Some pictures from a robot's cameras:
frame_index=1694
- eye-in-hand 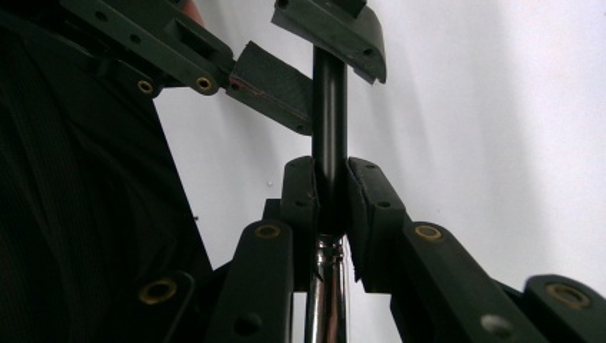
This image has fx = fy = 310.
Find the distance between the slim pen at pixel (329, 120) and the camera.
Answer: 8.8 cm
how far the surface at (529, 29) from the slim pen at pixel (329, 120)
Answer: 15.2 cm
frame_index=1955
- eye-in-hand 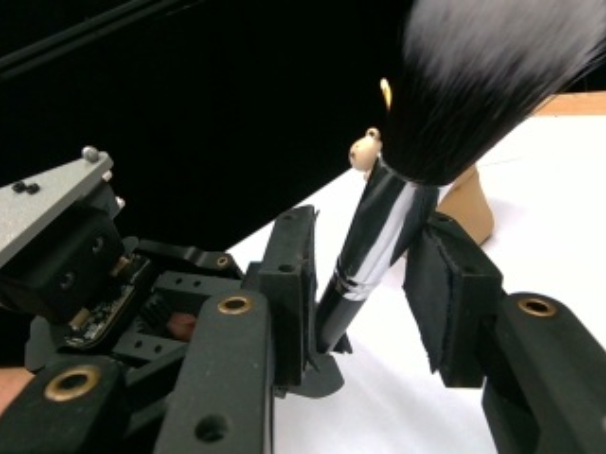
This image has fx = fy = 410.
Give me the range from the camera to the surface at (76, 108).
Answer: 79.0 cm
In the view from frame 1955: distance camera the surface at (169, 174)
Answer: 91.1 cm
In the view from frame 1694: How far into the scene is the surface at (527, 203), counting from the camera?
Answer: 17.7 cm
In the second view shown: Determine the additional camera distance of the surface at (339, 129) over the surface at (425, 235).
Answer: 102.1 cm
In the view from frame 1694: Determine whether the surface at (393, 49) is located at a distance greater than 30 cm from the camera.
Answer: no
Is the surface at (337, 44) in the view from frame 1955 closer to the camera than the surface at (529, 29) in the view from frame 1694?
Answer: no
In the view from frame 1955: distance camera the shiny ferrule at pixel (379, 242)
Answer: 8.3 cm
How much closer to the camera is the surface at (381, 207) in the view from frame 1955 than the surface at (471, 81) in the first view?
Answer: 8.4 cm
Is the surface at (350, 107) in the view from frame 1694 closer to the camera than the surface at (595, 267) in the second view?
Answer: yes
